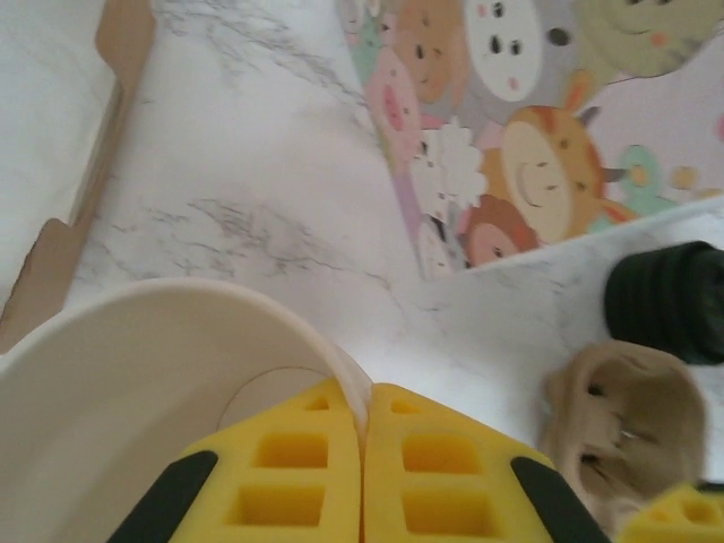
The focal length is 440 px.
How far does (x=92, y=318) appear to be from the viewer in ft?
0.311

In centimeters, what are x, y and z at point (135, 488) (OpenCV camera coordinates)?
(-6.4, 6.2, 12.4)

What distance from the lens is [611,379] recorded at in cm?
29.1

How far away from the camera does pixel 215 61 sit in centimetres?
27.8

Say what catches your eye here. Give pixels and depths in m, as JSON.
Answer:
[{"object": "printed paper bag", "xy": [532, 125], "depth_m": 0.176}, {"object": "brown cardboard carrier", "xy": [617, 430], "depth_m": 0.307}]

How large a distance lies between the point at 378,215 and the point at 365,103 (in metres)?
0.080

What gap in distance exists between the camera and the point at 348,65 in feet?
1.007

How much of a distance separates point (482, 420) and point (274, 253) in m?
0.177

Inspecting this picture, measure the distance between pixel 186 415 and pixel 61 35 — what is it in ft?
0.740

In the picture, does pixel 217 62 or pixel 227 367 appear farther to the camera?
pixel 217 62

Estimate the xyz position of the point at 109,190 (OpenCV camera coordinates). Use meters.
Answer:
(-0.142, -0.045, 0.249)

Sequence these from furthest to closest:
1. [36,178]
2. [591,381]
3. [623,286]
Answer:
[623,286] > [591,381] > [36,178]

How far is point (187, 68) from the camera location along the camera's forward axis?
272 mm

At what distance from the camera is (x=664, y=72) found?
0.415ft

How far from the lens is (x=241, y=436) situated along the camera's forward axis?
0.226 feet

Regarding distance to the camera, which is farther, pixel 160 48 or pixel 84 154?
pixel 160 48

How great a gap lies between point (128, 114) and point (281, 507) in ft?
0.870

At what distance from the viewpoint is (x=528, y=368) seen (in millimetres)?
315
